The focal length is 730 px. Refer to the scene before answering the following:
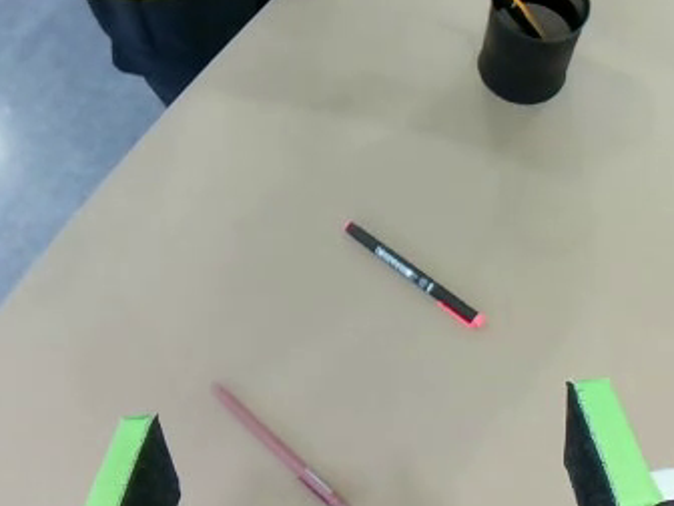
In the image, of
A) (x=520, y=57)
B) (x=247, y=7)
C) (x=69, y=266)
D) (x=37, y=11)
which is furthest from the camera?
(x=37, y=11)

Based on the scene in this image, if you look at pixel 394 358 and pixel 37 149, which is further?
pixel 37 149

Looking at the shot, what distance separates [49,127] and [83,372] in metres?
1.369

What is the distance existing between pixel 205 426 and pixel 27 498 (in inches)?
6.64

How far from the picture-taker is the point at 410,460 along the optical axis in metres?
0.536

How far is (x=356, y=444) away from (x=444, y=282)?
147 mm

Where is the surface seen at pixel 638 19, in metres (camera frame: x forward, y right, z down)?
(0.649, 0.298, -0.229)

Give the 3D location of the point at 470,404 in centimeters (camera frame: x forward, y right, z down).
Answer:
(54.7, 10.2, 11.7)

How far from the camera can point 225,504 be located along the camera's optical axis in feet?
1.754

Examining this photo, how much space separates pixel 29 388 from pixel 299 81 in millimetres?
364

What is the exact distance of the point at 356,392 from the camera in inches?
21.90

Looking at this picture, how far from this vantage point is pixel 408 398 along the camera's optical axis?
0.552 metres

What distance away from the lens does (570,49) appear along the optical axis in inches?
22.06

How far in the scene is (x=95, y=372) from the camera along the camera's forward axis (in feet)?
1.889

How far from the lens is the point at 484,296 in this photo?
573 millimetres

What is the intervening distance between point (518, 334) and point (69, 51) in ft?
5.464

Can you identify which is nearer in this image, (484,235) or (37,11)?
(484,235)

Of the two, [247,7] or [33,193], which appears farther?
[33,193]

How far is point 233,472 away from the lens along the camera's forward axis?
1.779 ft

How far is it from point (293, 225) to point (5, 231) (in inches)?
52.52

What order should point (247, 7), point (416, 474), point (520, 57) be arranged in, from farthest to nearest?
1. point (247, 7)
2. point (520, 57)
3. point (416, 474)

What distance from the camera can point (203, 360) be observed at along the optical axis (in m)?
0.573

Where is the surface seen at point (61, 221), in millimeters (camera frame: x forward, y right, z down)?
(1673, -667, -70)
